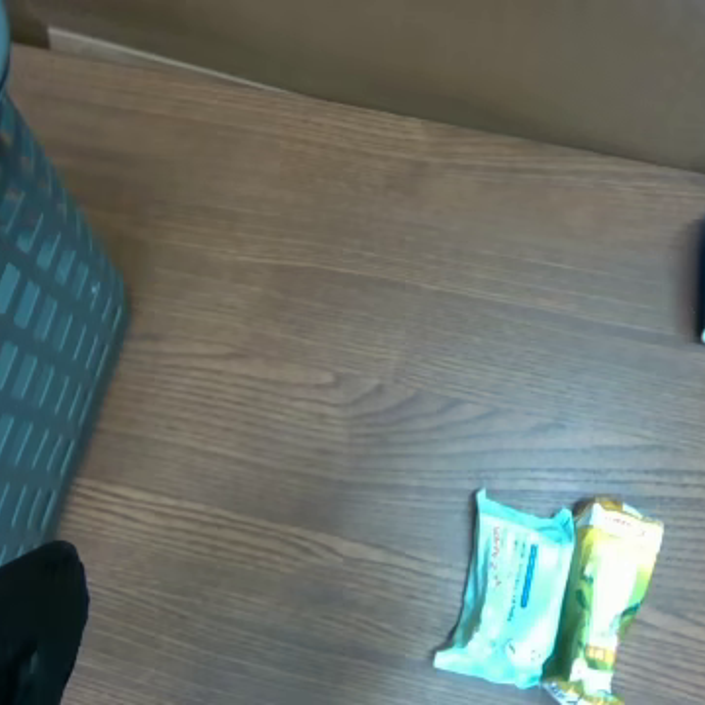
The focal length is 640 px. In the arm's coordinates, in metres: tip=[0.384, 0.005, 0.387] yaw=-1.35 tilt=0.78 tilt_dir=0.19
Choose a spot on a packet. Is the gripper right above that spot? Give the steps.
Packet: pixel (498, 653)
Going straight down, the gripper lands at: (384, 570)
Gap right in the image ≈ 0.077 m
Gap up in the image ≈ -0.052 m
Image right, in the arm's axes = (cos(yaw), sin(yaw)) = (cos(-1.35), sin(-1.35)) = (0.219, -0.976)
Image up, in the arm's axes = (-sin(yaw), cos(yaw)) = (0.976, 0.219)
Move = gap right × image right + gap up × image up = 0.077 × (0.219, -0.976) + (-0.052) × (0.976, 0.219) = (-0.034, -0.087) m
Target = tip + move = (0.384, 0.005) + (-0.034, -0.087) = (0.350, -0.082) m
Length of the move = √((-0.034)² + (-0.087)²) = 0.093 m
Lined up (within 0.02 m)? 0.093 ≥ 0.02, so no
